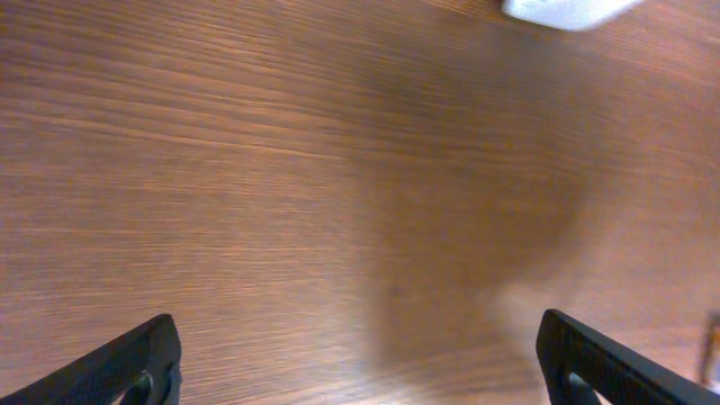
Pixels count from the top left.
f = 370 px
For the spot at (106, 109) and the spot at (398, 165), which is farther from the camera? spot at (398, 165)
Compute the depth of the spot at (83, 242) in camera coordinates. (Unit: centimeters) 17.0
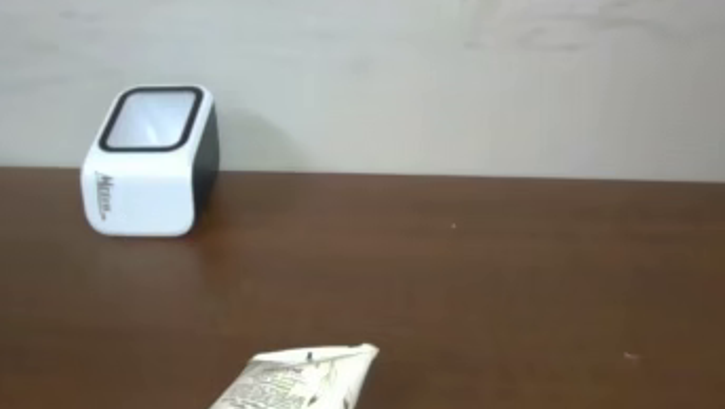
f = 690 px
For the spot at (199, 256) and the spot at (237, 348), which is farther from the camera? spot at (199, 256)
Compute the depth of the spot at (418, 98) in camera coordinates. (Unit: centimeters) 60.6
